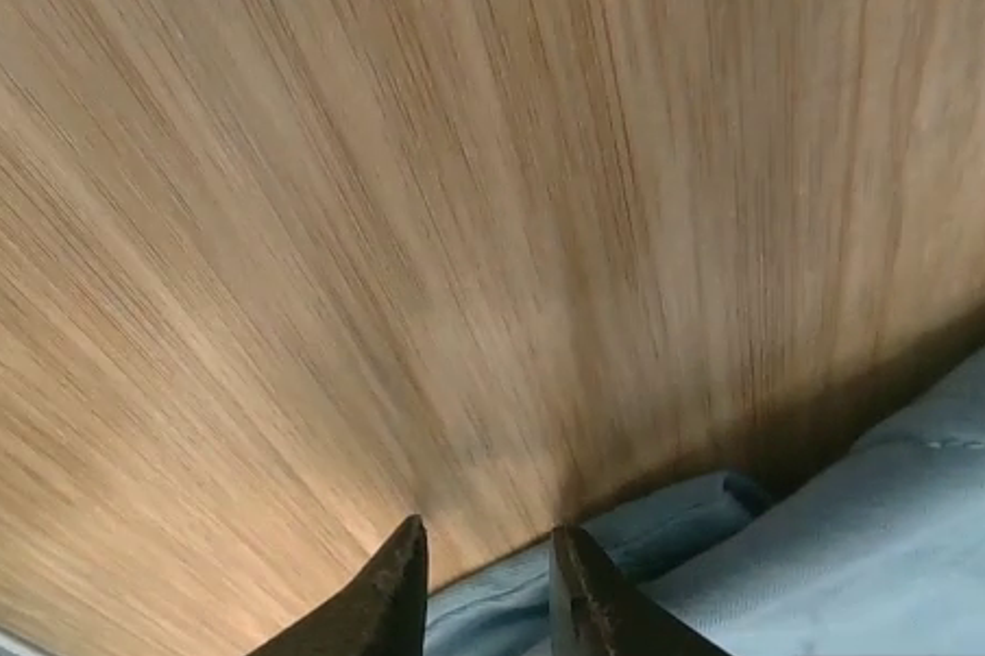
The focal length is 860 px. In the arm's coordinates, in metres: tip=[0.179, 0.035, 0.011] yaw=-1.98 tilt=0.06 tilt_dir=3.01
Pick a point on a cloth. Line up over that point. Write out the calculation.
Cloth: at (909, 541)
Spot straight below the gripper: (492, 514)
Offset right in the picture ~ 0.060 m
Offset up in the picture ~ 0.024 m (measured parallel to the ground, though from here the point appears below the landing spot)
Picture right, in the arm's axes = (cos(yaw), sin(yaw)) = (cos(-1.98), sin(-1.98)) = (-0.398, -0.917)
Picture up, in the arm's axes = (-sin(yaw), cos(yaw)) = (0.917, -0.398)
Move = offset right * picture right + offset up * picture up = 0.060 * (-0.398, -0.917) + 0.024 * (0.917, -0.398) = (-0.002, -0.065) m
Goal = tip + move = (0.179, 0.035) + (-0.002, -0.065) = (0.177, -0.030) m
Distance to move = sqrt((-0.002)**2 + (-0.065)**2) = 0.065 m
Lined up before the move (within 0.02 m)? 0.065 >= 0.02, so no
